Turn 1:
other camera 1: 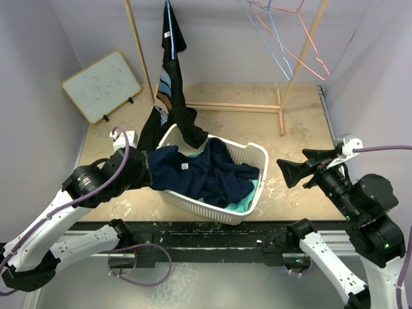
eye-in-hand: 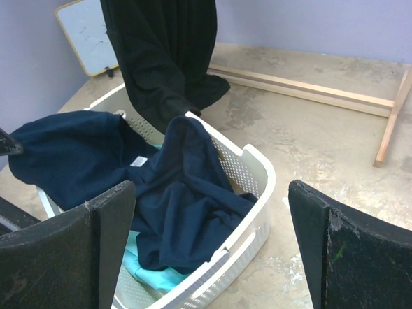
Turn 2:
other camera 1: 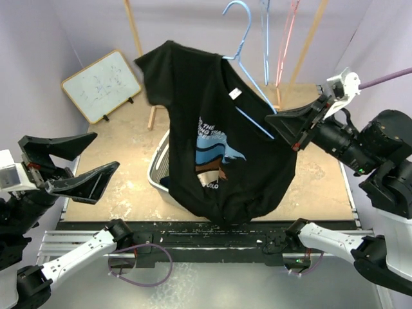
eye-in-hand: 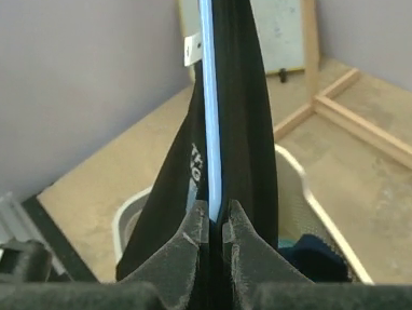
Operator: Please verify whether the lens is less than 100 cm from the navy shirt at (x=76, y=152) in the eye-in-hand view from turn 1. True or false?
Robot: True.
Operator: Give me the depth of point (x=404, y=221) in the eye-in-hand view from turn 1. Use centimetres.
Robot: Roughly 45.5 cm.
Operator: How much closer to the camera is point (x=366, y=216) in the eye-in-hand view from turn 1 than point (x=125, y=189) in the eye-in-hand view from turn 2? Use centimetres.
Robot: 77.5 cm.
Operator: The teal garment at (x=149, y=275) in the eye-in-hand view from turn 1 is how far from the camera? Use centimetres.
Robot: Roughly 43.7 cm.
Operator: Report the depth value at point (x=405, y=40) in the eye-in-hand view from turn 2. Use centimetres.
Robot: Roughly 80.8 cm.
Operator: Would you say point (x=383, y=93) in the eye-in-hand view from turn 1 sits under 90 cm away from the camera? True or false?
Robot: True.
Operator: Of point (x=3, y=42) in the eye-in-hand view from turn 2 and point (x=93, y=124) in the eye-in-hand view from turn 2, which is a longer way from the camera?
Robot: Point (x=93, y=124) in the eye-in-hand view from turn 2.
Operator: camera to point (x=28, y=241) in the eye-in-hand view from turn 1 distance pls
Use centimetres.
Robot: Roughly 6.8 cm.
